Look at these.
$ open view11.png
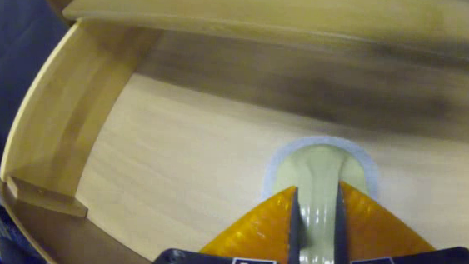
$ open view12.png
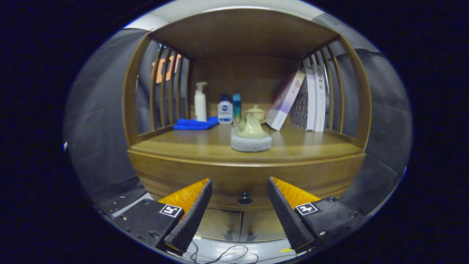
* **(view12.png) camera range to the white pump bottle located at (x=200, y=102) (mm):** 436
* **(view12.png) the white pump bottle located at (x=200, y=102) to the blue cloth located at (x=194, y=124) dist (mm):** 119
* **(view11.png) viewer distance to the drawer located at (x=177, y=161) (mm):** 256
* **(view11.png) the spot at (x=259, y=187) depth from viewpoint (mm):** 224
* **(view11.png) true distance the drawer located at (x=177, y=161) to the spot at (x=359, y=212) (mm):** 182
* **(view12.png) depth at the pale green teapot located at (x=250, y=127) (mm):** 204
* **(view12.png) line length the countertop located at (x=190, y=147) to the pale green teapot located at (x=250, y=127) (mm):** 126
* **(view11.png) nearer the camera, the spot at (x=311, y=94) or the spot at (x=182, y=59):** spot at (x=311, y=94)
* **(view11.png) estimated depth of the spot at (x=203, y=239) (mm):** 221
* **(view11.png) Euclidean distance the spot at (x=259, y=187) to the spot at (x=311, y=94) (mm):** 106
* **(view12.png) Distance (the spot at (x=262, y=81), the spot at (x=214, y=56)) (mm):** 267
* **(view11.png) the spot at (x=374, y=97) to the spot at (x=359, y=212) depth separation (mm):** 105
